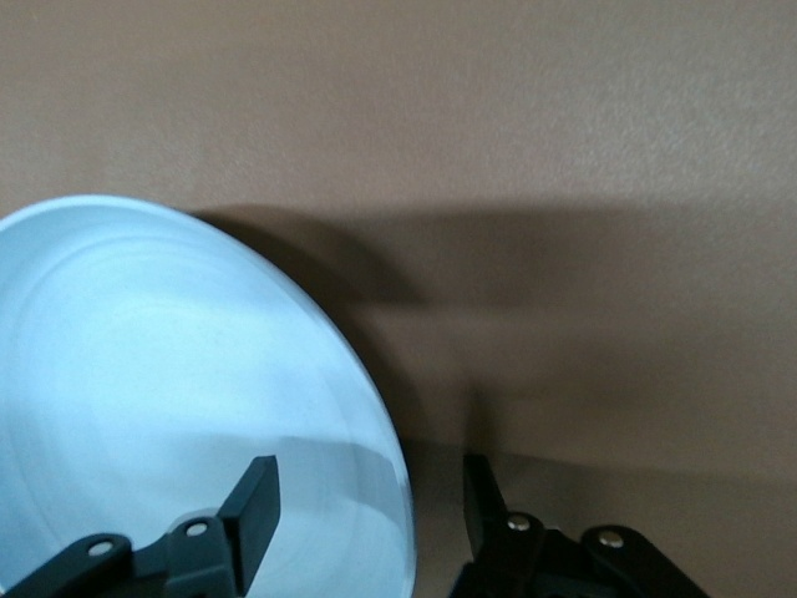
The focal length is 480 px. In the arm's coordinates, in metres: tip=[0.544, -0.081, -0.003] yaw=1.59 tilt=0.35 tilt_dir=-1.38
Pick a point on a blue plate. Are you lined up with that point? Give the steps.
Blue plate: at (148, 375)
Spot straight below the gripper: (369, 476)
Offset right in the image: about -0.095 m
Offset up in the image: about 0.026 m
Image right, in the arm's axes = (cos(yaw), sin(yaw)) = (cos(1.59), sin(1.59)) = (-0.019, 1.000)
Image up, in the arm's axes = (-sin(yaw), cos(yaw)) = (-1.000, -0.019)
Move = offset right * image right + offset up * image up = -0.095 * (-0.019, 1.000) + 0.026 * (-1.000, -0.019) = (-0.024, -0.095) m
Target = tip + move = (0.544, -0.081) + (-0.024, -0.095) = (0.520, -0.176) m
Length of the move = sqrt((-0.024)^2 + (-0.095)^2) = 0.098 m
Lined up (within 0.02 m)? 0.098 >= 0.02, so no
